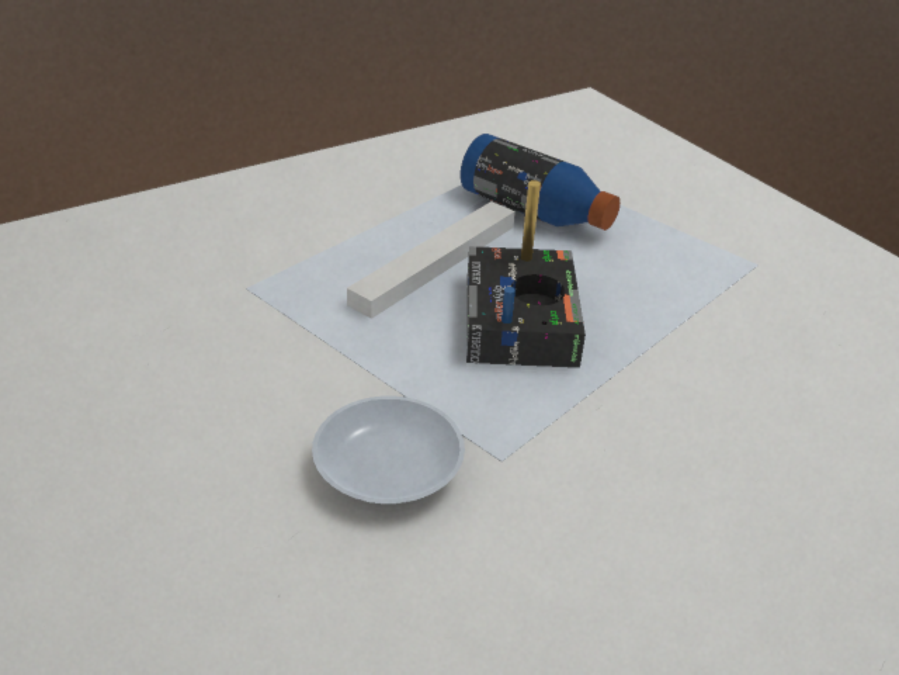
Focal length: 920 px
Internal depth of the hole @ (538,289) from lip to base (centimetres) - 1.7 centimeters
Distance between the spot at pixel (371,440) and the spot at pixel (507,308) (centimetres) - 13.3 centimeters
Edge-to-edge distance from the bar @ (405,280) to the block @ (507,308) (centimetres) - 1.9 centimeters
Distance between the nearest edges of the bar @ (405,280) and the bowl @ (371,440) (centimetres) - 10.5 centimeters
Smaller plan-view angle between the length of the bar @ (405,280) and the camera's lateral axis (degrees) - 51°
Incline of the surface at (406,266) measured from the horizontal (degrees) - 0°
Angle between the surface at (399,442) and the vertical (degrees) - 90°
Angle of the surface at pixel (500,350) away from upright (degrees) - 0°
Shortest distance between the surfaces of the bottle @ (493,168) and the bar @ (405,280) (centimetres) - 0.9 centimeters
